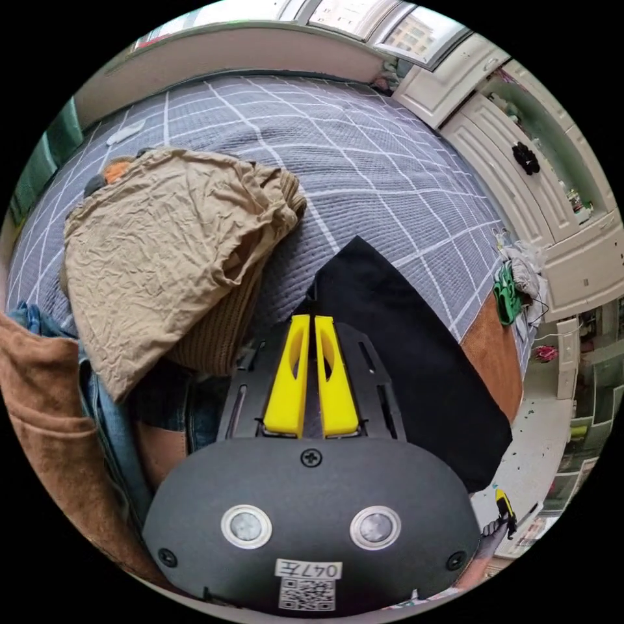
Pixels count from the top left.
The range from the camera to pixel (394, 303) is 41.9 cm.
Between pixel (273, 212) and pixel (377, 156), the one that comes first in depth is pixel (273, 212).
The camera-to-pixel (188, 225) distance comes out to 19.8 cm.
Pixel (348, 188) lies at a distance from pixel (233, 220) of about 44.5 cm.
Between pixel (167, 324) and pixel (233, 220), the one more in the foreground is pixel (167, 324).
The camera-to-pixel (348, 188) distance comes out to 48.7 cm.
